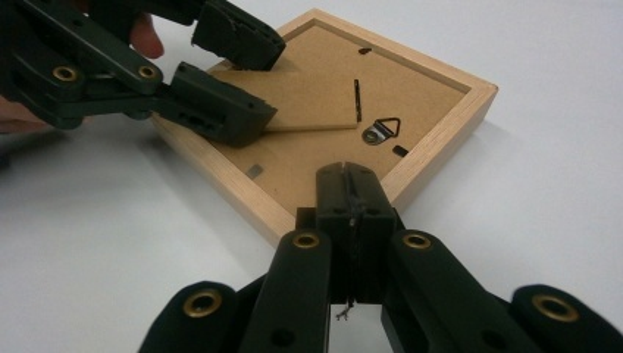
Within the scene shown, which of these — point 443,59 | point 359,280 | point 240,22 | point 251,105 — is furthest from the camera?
point 443,59

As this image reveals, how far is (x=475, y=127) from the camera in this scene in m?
0.15

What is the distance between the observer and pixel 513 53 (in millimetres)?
204

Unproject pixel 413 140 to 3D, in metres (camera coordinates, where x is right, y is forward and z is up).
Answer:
(0.043, 0.133, 0.015)

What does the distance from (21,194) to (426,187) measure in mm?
206

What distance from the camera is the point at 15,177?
0.565ft

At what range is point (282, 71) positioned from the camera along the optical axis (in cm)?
16.6

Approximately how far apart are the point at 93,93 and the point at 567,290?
17.9cm

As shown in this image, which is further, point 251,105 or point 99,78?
point 251,105

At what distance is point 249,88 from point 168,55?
0.12m

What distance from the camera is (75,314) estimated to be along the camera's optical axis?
4.97 inches

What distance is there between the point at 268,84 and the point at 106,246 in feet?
0.34

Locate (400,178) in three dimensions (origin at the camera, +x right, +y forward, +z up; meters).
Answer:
(0.034, 0.119, 0.000)

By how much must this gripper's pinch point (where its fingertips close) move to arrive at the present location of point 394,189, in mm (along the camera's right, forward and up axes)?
(22, 4, 4)

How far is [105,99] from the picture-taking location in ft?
0.33

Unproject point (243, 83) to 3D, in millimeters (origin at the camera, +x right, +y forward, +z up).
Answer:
(-32, 151, 45)

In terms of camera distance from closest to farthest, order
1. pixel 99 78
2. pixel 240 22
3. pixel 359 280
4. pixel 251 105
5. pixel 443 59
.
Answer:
pixel 359 280 < pixel 99 78 < pixel 251 105 < pixel 240 22 < pixel 443 59

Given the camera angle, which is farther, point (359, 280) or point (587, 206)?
point (587, 206)

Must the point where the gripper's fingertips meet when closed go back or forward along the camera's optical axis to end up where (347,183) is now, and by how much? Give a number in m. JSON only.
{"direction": "back", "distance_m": 0.025}

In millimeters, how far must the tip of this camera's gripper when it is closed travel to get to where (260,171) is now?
35

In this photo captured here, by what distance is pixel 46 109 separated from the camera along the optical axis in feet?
0.32

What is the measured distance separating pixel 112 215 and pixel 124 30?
8.6 cm

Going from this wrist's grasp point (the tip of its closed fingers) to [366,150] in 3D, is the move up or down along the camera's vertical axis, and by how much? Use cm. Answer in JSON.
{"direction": "up", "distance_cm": 1.9}

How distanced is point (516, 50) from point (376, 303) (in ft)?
0.68

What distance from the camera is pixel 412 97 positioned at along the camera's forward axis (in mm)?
147

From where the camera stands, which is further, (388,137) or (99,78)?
(388,137)

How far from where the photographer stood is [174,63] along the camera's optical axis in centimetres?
22.1
